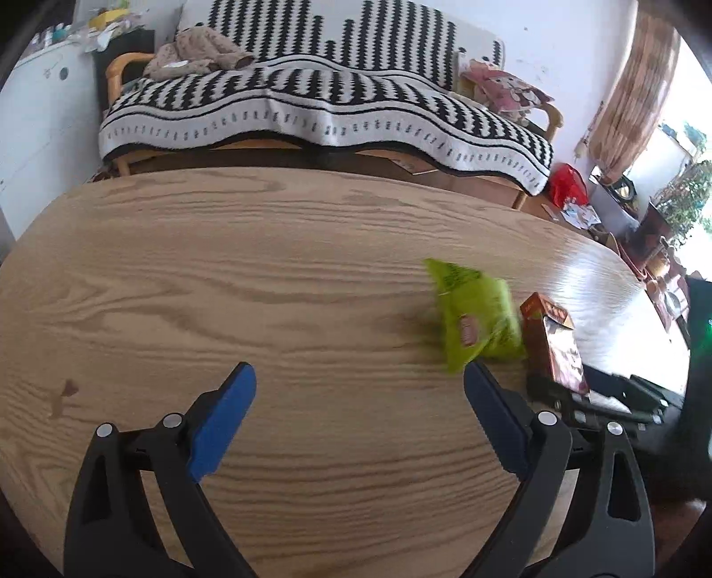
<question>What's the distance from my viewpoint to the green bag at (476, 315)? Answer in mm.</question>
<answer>158</answer>
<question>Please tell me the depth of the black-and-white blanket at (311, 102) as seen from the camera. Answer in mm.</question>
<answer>600</answer>
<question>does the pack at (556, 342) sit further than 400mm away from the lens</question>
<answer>No</answer>
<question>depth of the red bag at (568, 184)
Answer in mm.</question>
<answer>1551</answer>
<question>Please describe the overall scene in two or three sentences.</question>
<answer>A wooden table stands in a room, with a yellow-green packet and a small brown box on its right side. A dark gripper with two open fingers is in the foreground, and another dark device is at the right edge. Behind the table is a wooden-framed sofa draped with a black-and-white patterned blanket, with a curtain and a plant to the right.</answer>
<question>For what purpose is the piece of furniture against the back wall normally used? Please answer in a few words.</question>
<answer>Sitting or resting.</answer>
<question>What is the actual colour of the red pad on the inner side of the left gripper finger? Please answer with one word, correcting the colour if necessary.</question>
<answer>Blue</answer>
